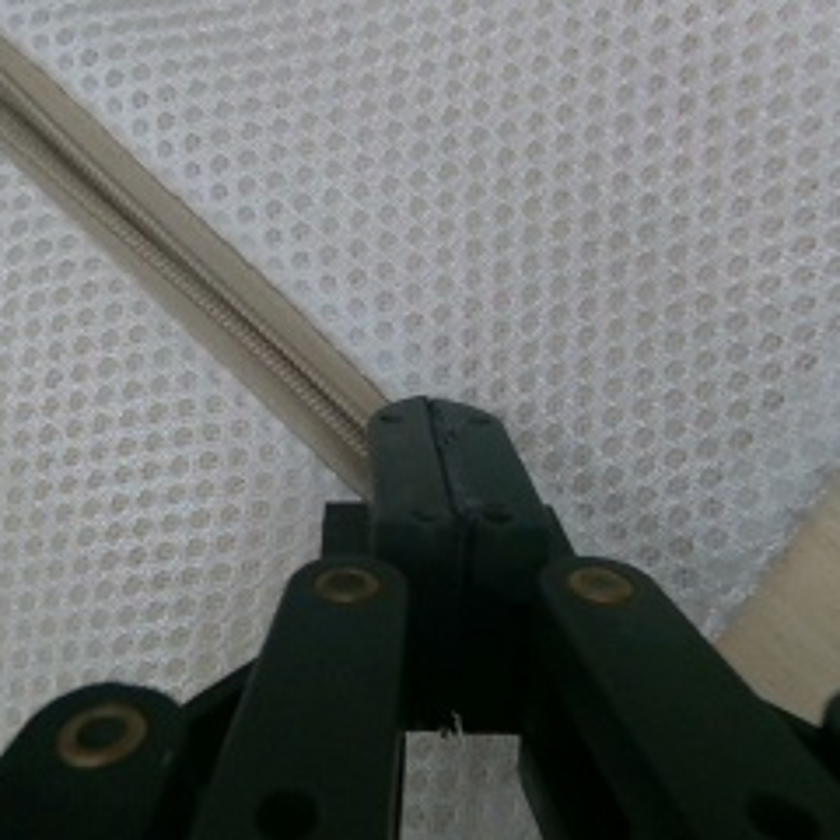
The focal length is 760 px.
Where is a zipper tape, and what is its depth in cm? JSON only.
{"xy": [148, 225], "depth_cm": 12.3}
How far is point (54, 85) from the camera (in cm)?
12.8
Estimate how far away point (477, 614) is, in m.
0.07
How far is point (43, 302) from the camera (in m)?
0.12
